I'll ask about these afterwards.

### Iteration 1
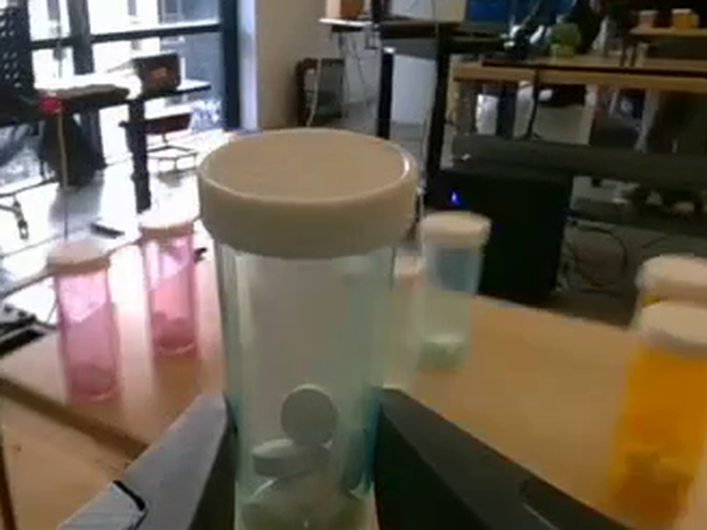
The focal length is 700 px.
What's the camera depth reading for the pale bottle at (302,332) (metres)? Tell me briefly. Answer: About 0.08 m from the camera.
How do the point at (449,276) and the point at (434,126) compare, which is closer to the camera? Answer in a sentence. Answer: The point at (449,276) is closest.

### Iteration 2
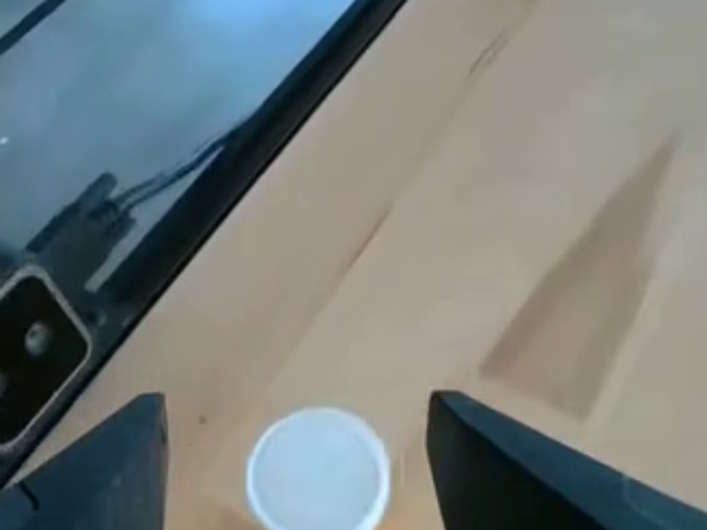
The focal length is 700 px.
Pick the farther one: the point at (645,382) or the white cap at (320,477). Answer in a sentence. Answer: The point at (645,382) is the farther one.

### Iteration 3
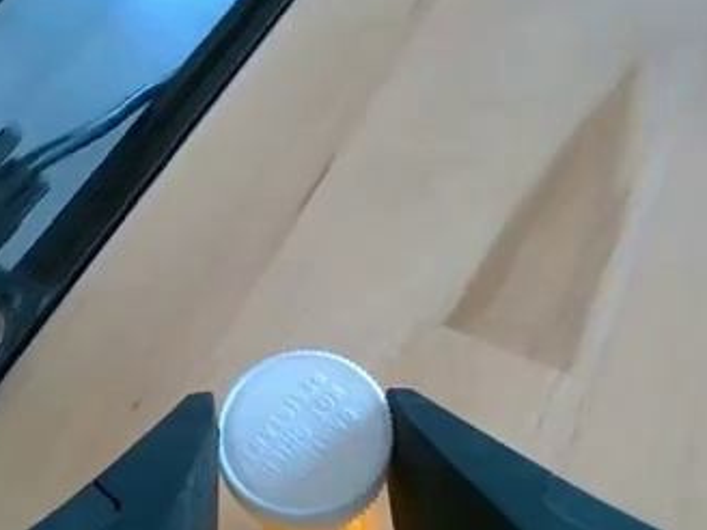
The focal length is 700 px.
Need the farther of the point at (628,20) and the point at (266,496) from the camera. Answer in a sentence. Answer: I think the point at (628,20).
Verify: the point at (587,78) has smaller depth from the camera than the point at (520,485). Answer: No
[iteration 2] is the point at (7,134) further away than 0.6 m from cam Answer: Yes
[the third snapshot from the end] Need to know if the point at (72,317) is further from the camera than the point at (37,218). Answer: No
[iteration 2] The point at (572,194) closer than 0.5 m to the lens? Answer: Yes
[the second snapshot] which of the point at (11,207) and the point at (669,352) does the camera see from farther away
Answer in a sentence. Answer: I think the point at (11,207).
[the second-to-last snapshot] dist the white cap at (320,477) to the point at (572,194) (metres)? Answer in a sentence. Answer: My estimate is 0.16 m.
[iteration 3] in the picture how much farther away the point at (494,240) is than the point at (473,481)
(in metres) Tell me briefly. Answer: Looks like 0.12 m.
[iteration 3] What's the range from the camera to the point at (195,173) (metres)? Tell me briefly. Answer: 0.22 m, roughly.
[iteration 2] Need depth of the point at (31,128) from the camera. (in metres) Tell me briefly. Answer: Looks like 1.58 m.
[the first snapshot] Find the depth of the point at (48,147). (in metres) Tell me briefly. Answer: 3.58 m from the camera.
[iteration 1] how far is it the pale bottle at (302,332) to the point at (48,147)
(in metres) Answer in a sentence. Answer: I get 3.91 m.
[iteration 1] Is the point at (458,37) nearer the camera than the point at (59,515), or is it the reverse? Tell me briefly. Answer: The point at (59,515), I think.
